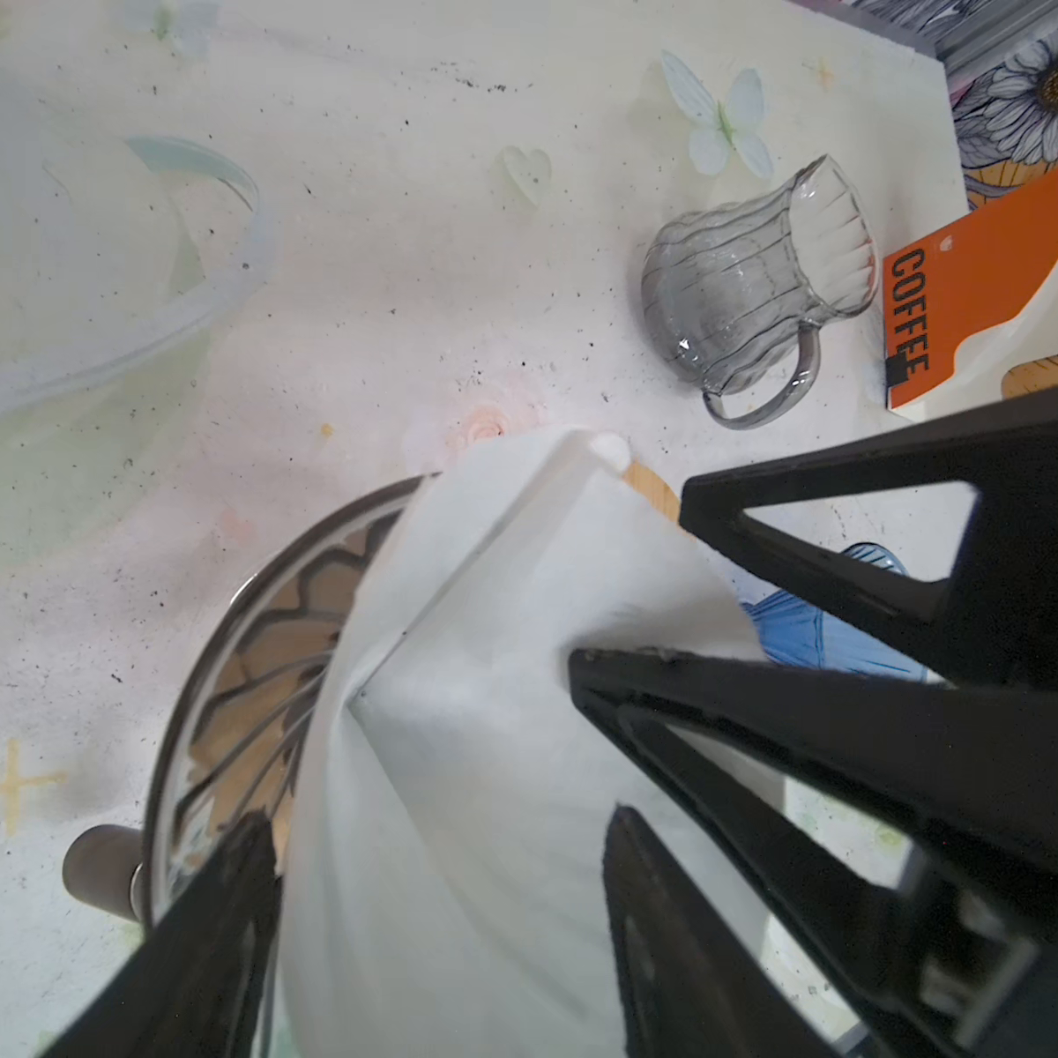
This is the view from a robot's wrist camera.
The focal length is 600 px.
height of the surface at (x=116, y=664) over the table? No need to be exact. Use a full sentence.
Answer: The surface at (x=116, y=664) is 0 centimetres above the table.
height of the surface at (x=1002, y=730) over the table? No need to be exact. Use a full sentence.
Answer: Measured up from the table, the surface at (x=1002, y=730) is at 24 centimetres.
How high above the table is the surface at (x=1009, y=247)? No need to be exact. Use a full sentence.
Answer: Measured up from the table, the surface at (x=1009, y=247) is at 9 centimetres.
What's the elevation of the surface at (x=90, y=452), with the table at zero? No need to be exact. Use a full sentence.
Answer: The surface at (x=90, y=452) is 0 centimetres above the table.
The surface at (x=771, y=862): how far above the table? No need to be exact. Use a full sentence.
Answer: Measured up from the table, the surface at (x=771, y=862) is at 20 centimetres.
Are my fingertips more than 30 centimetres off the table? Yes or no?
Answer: No
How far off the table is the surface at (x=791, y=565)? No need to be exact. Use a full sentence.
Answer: Relative to the table, the height of the surface at (x=791, y=565) is 17 centimetres.
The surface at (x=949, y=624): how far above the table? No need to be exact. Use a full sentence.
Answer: Relative to the table, the height of the surface at (x=949, y=624) is 20 centimetres.
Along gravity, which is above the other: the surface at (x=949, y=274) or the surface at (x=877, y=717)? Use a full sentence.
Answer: The one that's higher is the surface at (x=877, y=717).
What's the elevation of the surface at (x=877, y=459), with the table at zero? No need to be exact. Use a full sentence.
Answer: The surface at (x=877, y=459) is 20 centimetres above the table.
